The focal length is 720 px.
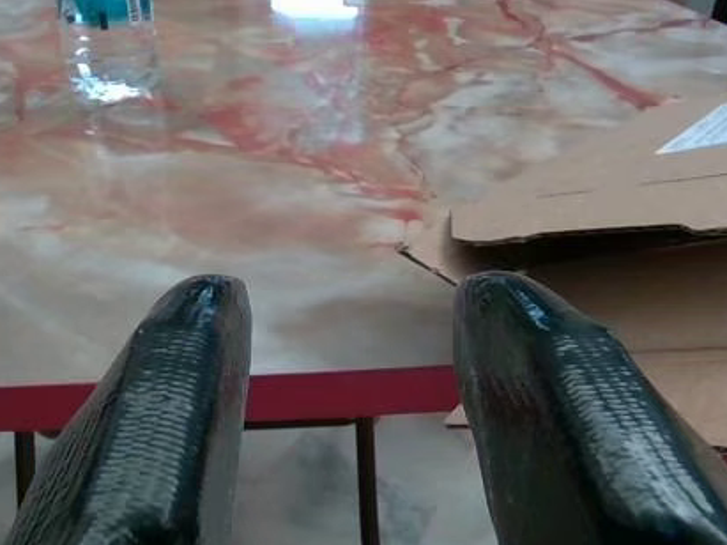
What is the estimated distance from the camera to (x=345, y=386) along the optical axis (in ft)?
0.715

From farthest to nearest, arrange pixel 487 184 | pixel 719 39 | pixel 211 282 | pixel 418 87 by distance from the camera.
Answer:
pixel 719 39 > pixel 418 87 > pixel 487 184 > pixel 211 282

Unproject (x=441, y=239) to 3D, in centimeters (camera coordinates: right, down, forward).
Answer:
(2.4, -1.0, 22.1)

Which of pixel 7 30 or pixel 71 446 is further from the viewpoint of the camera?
pixel 7 30

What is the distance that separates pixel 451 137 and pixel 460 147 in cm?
1.3

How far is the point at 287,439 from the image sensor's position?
1146 mm

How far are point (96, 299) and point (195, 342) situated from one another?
0.595 ft

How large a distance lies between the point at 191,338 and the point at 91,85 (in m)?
0.360

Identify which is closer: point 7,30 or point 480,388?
point 480,388

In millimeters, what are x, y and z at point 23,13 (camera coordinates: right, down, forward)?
(-290, -222, 577)

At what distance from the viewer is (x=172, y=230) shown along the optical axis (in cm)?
27.7

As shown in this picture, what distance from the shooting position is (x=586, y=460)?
0.063 meters

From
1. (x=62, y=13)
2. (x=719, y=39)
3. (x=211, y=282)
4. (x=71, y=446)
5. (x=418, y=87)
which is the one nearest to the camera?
(x=71, y=446)

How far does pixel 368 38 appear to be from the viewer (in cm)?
51.4

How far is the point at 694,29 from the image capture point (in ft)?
1.801

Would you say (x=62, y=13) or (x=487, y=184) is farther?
(x=62, y=13)

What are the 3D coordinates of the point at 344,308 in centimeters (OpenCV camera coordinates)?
(-0.7, 1.2, 23.9)

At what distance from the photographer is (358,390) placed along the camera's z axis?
0.219 m

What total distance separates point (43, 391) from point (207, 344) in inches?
6.19

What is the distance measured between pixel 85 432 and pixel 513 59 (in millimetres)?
463

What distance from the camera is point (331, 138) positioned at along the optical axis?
0.359 metres

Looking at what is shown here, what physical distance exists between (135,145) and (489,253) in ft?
0.685

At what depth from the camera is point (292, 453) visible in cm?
112.2
